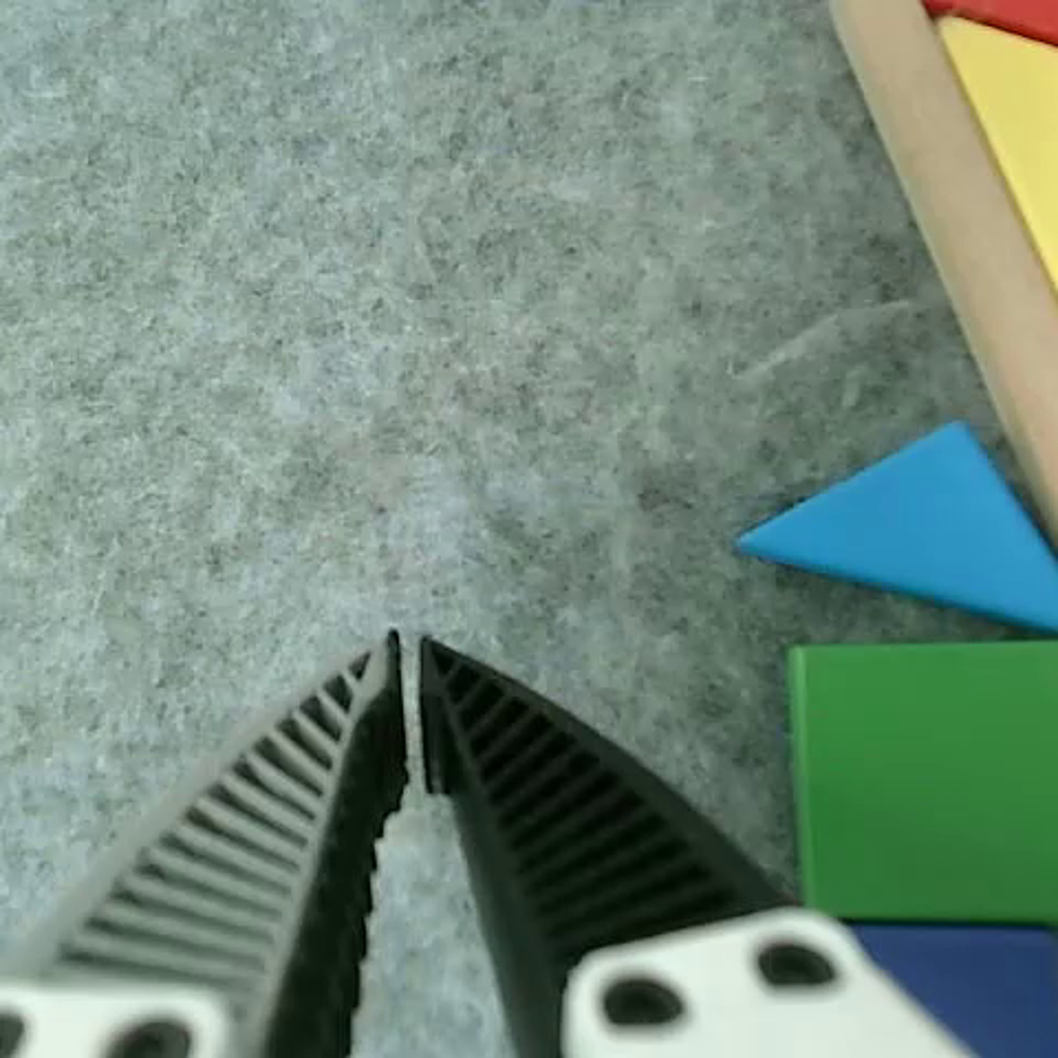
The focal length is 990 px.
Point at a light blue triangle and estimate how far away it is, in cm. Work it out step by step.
Location: (929, 541)
Edges: (920, 596), (965, 423)
Size in the image = sqrt((965 - 920)^2 + (596 - 423)^2) = 179 px
Physical size ≈ 2.4 cm
Depth = focal length * physical size / size in the image = 990 * 2.4 / 179 = 13.3 cm
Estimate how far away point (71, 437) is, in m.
0.174
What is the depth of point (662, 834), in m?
0.091
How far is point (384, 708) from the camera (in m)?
0.115
